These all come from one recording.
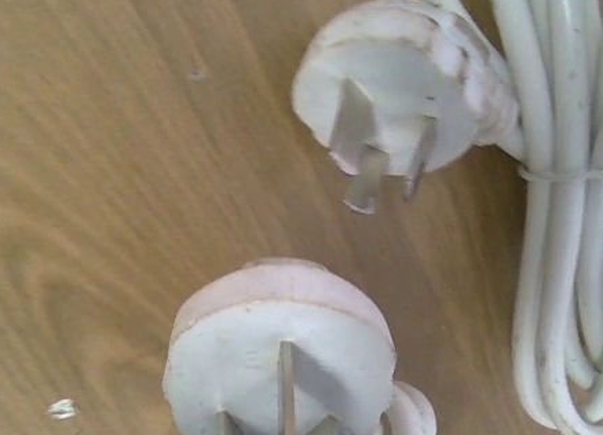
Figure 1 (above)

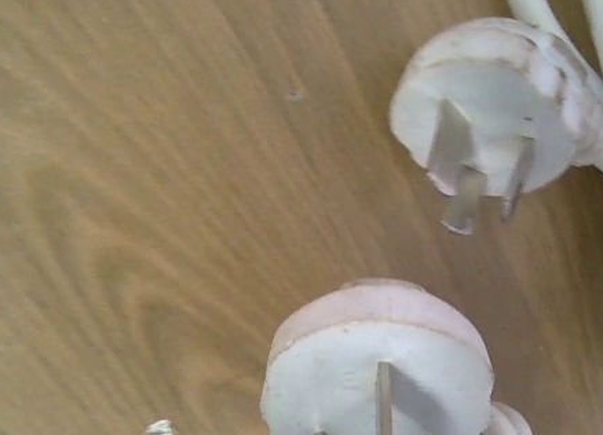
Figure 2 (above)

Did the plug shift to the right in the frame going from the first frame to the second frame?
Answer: Yes
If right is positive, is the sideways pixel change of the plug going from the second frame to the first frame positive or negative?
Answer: Negative
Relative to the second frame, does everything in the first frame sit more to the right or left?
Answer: Left
